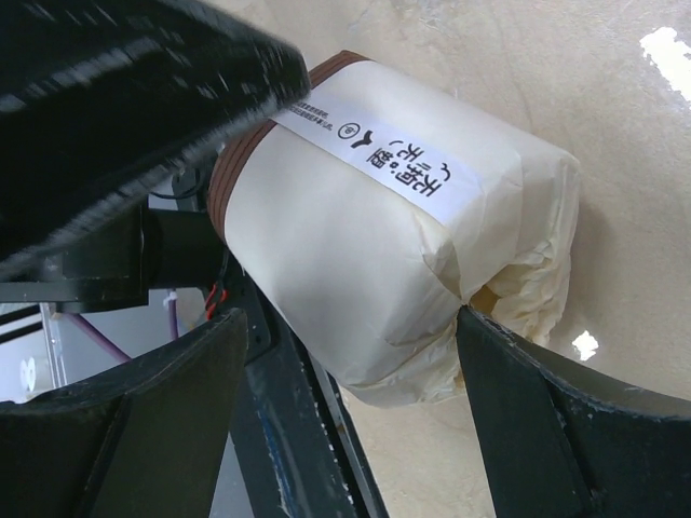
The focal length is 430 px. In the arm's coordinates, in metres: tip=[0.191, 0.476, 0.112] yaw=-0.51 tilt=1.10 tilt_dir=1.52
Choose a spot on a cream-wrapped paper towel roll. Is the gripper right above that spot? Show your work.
Cream-wrapped paper towel roll: pixel (382, 209)
Where the gripper would land: (350, 316)
Offset right in the image ~ 0.024 m
Offset up in the image ~ 0.034 m
Image right, in the arm's axes = (cos(yaw), sin(yaw)) = (cos(-0.51), sin(-0.51)) = (0.873, -0.488)
Image up, in the arm's axes = (-sin(yaw), cos(yaw)) = (0.488, 0.873)
Move = offset right * image right + offset up * image up = 0.024 * (0.873, -0.488) + 0.034 * (0.488, 0.873) = (0.038, 0.018) m
Target = tip + move = (0.191, 0.476) + (0.038, 0.018) = (0.229, 0.494) m
Distance to move = sqrt(0.038**2 + 0.018**2) = 0.042 m
Lined up (within 0.02 m)? 0.042 >= 0.02, so no
